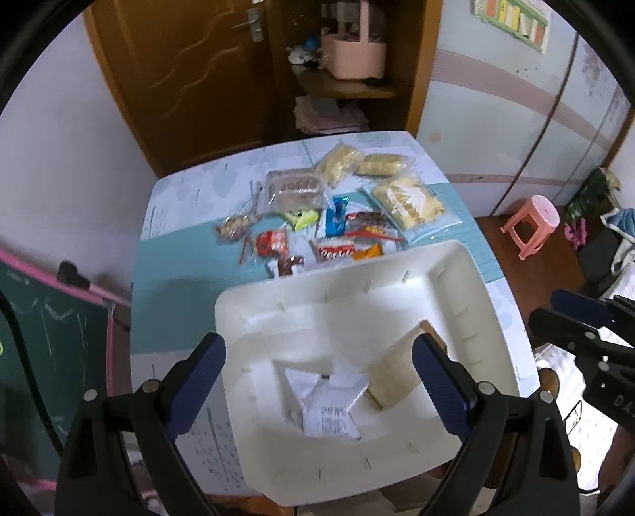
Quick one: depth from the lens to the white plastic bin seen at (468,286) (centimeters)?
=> About 27.5 centimeters from the camera.
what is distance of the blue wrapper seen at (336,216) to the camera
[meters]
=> Roughly 0.386 meters.
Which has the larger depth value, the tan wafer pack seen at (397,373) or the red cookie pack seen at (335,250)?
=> I think the red cookie pack.
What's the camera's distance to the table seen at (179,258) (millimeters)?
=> About 384 millimeters from the camera.
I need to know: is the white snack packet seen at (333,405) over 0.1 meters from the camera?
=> yes
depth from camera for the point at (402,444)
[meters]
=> Around 0.240 meters.
